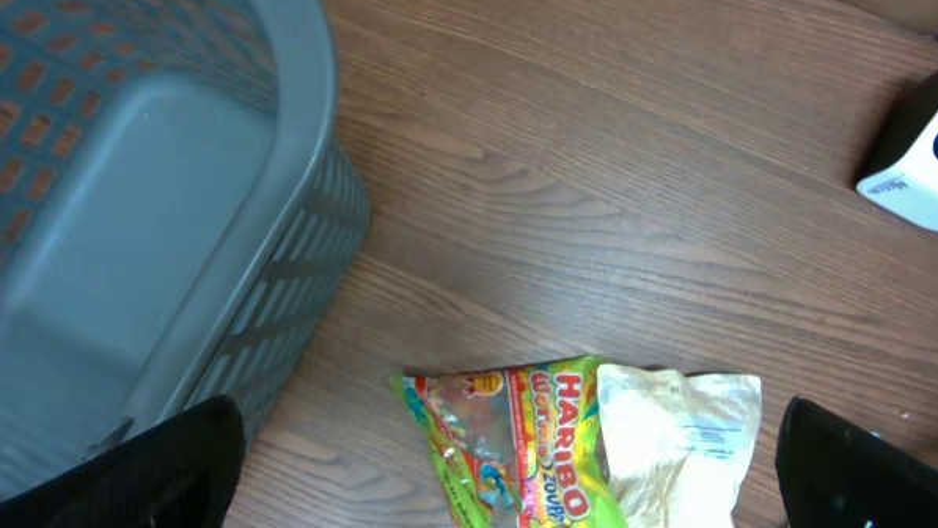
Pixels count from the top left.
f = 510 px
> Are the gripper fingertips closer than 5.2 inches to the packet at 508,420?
no
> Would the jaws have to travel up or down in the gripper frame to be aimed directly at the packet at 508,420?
down
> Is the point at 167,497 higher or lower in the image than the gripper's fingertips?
lower
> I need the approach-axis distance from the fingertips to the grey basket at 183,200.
approx. 13.2 inches
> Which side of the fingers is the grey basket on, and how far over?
11.0 inches to the left
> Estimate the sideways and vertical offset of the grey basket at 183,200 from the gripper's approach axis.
11.0 inches to the left / 3.2 inches down
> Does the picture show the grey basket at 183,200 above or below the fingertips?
above
